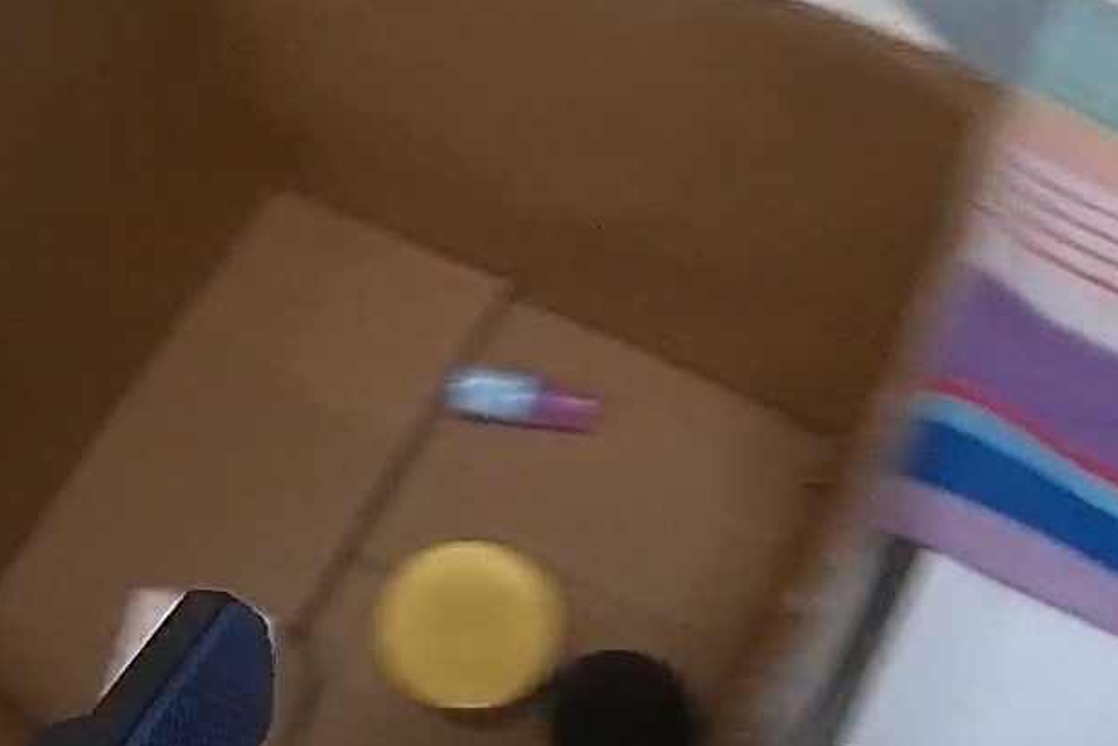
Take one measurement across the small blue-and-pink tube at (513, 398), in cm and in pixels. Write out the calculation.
True size ≈ 6.4 cm
Edge pixels: (439, 390), (598, 409)
Size in the image = √((598 - 439)² + (409 - 390)²) = 160 px
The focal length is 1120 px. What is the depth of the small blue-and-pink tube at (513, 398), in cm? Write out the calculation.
Distance = focal length · true size / size in the image = 1120 · 6.4 / 160 = 44.8 cm
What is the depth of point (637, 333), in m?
0.456
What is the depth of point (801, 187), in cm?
34.0
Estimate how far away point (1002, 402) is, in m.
0.416
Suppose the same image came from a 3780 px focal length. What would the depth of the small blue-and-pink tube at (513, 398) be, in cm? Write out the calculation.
Distance = focal length · true size / size in the image = 3780 · 6.4 / 160 = 151.2 cm
